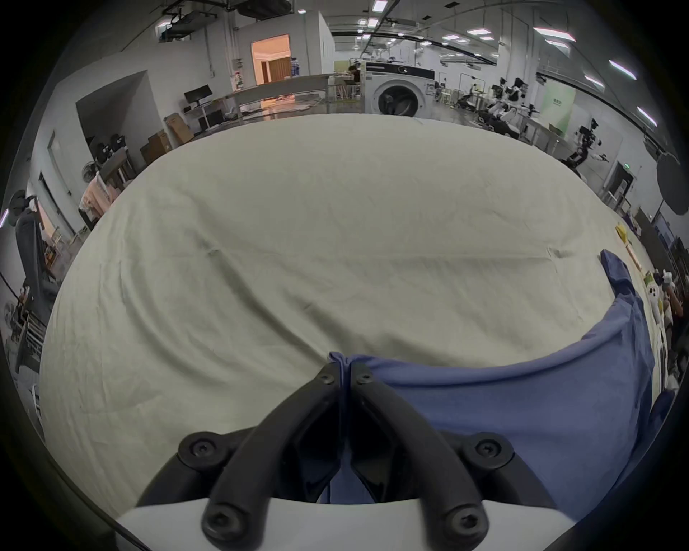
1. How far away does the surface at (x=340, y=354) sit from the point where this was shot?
It's 4.5 inches away.
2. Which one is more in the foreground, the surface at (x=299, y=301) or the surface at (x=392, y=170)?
The surface at (x=299, y=301), I think.
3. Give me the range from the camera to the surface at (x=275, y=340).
I'd estimate 4.7 inches.
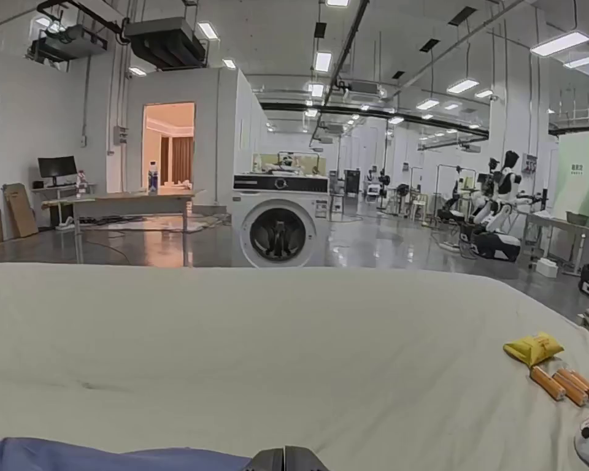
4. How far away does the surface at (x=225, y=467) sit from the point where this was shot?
It's 10.4 inches away.
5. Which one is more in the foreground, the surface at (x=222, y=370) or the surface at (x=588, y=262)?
The surface at (x=222, y=370), I think.
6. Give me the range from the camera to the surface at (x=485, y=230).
I'd estimate 179.5 inches.
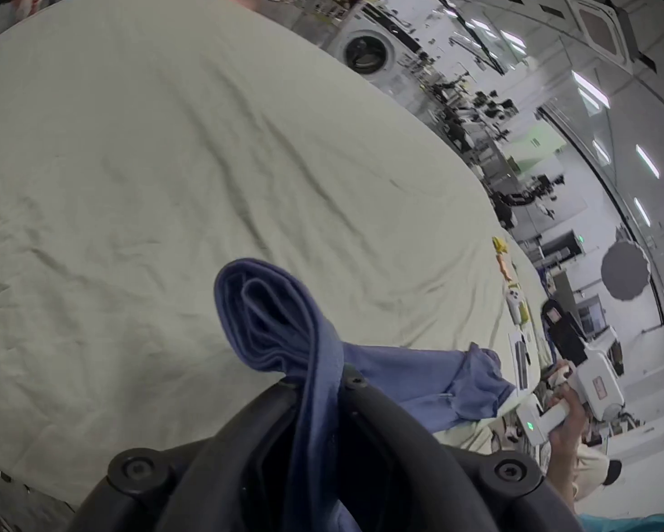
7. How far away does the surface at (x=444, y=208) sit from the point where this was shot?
It's 26.7 inches away.
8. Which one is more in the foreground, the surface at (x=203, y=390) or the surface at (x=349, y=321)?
The surface at (x=203, y=390), I think.
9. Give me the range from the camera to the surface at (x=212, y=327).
I'd estimate 8.3 inches.
